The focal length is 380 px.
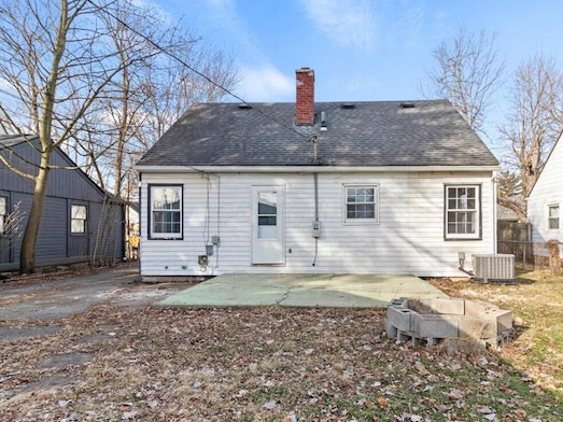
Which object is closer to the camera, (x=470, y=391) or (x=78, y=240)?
(x=470, y=391)

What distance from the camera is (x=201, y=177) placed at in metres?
10.5

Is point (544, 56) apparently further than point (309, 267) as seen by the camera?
Yes

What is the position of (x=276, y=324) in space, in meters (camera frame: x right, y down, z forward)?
(-0.08, 1.72, 5.78)

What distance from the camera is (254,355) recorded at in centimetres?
450

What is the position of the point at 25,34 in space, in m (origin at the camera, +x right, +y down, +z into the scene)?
(-7.79, -5.35, 11.69)

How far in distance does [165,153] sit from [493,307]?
892cm

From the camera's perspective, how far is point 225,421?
3.06 m

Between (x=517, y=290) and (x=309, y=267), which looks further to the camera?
(x=309, y=267)

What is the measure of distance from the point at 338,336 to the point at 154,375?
2386 millimetres

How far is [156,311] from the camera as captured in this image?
267 inches

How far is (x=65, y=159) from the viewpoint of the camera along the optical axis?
16396mm

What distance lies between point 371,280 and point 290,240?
8.03 feet

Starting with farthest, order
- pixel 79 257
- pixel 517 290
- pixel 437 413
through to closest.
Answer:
pixel 79 257
pixel 517 290
pixel 437 413

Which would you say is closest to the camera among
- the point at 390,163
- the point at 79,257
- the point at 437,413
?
the point at 437,413

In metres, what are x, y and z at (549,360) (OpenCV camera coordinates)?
(2.98, 1.66, 4.22)

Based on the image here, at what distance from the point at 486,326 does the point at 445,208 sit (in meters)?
6.18

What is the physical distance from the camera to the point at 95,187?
60.0 feet

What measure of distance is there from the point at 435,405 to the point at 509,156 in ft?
93.1

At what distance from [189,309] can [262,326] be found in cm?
176

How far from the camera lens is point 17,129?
39.2 ft

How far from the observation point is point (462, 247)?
10.1m

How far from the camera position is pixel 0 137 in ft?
49.6
